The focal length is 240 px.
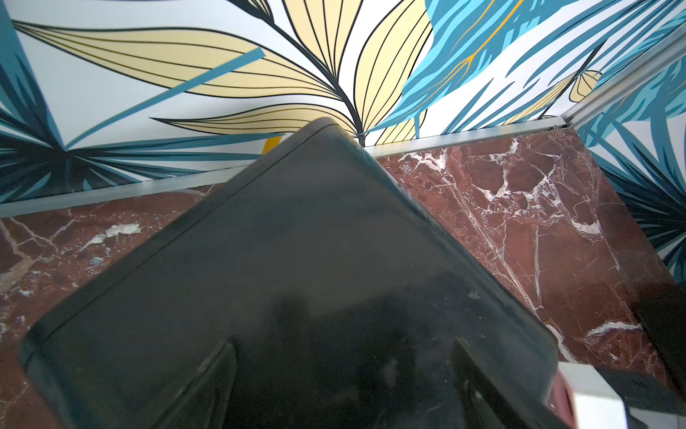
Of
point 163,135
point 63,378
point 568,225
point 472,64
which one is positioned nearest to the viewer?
point 63,378

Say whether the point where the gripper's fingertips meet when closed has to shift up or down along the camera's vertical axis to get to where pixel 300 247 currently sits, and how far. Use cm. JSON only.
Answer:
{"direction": "up", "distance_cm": 3.4}

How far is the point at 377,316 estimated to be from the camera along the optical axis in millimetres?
116

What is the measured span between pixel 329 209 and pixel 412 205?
52mm

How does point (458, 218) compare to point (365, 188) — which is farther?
point (458, 218)

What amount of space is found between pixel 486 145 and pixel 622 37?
0.772ft

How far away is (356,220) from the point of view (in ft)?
0.439

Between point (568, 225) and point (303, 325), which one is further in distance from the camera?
point (568, 225)

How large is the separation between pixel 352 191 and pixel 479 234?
0.316 meters

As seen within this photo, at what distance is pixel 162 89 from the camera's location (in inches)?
8.74

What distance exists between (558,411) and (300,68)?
32.8cm

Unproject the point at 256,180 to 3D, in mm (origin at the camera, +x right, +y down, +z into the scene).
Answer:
(-47, -17, 132)

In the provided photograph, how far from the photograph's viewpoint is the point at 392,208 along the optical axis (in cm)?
14.1

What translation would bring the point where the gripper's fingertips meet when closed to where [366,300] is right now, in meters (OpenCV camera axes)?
(0.012, -0.011, 0.022)

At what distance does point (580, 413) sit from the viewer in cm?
13.2

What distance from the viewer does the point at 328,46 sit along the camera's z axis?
240 millimetres

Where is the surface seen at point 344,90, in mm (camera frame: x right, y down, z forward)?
(3, -140, 294)

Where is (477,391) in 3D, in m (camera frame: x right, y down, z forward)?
(0.044, 0.055, 0.079)

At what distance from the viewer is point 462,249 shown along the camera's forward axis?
0.145 m

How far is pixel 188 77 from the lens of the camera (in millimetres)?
221

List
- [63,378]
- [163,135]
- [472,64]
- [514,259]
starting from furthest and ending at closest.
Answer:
[514,259] → [472,64] → [163,135] → [63,378]

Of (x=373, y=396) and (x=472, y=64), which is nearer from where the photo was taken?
(x=373, y=396)

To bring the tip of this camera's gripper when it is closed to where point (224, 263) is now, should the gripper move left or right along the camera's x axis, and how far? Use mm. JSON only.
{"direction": "left", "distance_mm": 55}

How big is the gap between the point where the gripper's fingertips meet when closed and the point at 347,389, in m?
0.022

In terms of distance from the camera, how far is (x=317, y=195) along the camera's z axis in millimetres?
135

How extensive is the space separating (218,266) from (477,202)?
1.316ft

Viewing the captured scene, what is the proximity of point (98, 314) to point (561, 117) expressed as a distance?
794 mm
